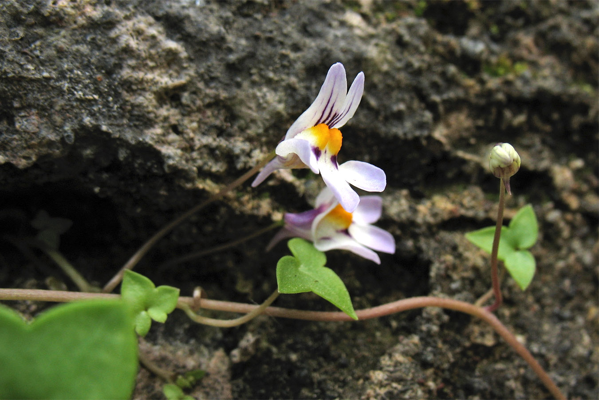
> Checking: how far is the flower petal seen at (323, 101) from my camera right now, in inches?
2.0 in
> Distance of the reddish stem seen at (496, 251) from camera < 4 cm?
no
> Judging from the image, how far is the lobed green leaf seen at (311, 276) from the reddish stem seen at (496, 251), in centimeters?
1.8 cm
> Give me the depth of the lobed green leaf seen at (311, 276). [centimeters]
5.2 cm
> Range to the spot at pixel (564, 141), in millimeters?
76 mm
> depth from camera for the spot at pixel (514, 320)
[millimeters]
66 mm
